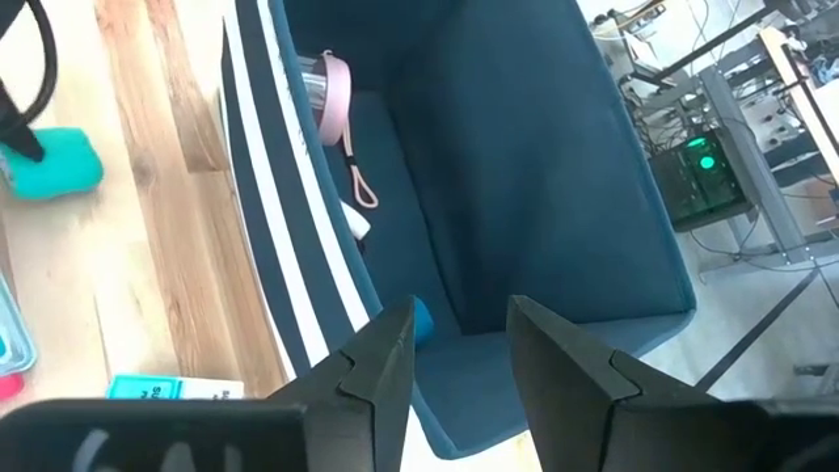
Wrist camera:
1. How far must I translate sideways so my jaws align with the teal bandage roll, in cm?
27.8 cm to the left
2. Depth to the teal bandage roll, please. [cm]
~31.9 cm
